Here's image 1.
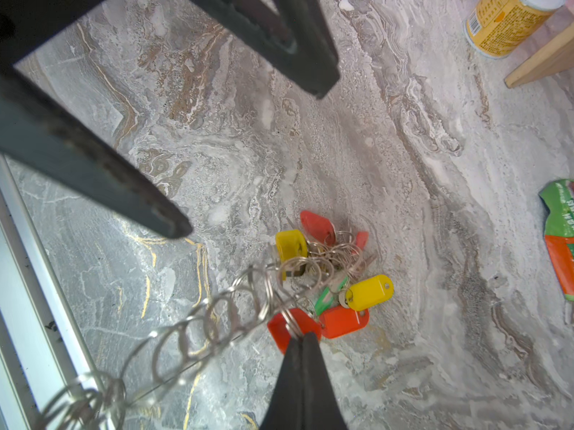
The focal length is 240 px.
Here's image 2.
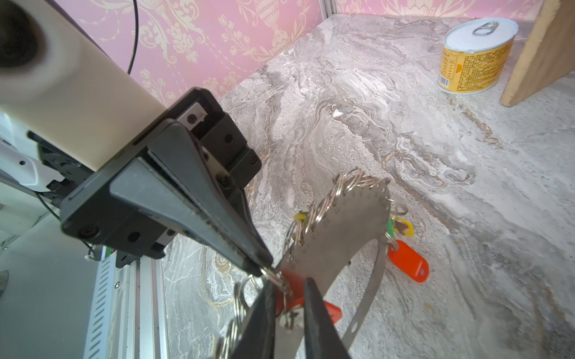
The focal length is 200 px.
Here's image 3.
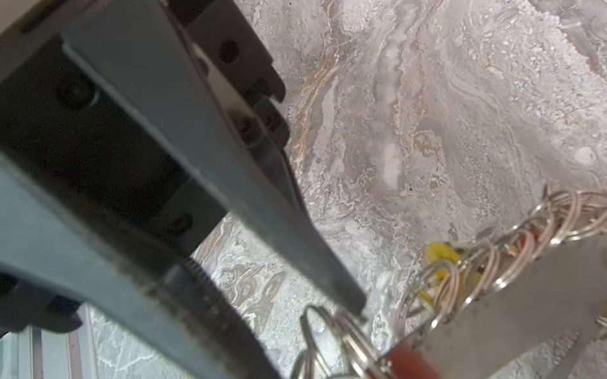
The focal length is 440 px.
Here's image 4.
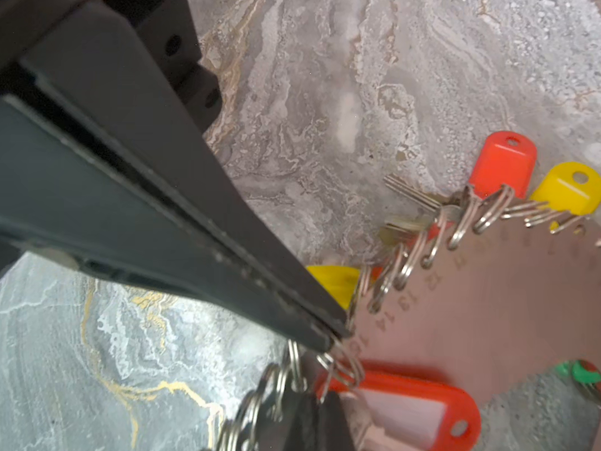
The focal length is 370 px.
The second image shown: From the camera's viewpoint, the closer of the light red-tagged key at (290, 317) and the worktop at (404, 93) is the light red-tagged key.
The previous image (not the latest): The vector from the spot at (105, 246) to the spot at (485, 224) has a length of 19 centimetres.
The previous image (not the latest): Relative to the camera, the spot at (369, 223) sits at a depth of 26 centimetres.
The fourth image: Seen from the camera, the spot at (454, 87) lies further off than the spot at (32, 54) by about 12 centimetres.
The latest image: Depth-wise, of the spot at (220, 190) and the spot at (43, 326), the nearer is the spot at (220, 190).
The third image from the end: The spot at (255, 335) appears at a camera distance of 6 centimetres.
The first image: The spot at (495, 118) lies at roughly 28 centimetres from the camera.
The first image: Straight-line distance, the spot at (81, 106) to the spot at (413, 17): 39 centimetres.
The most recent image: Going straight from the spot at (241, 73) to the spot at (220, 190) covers 16 centimetres.
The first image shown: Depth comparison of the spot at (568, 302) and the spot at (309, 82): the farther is the spot at (568, 302).
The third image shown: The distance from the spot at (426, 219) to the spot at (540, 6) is 16 centimetres.
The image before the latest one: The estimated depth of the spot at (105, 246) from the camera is 9 centimetres.
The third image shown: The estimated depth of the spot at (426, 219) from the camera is 24 centimetres.
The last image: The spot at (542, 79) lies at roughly 17 centimetres from the camera.
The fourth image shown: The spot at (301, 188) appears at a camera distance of 19 centimetres.
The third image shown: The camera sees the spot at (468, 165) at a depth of 25 centimetres.
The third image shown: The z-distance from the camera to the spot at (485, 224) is 22 centimetres.
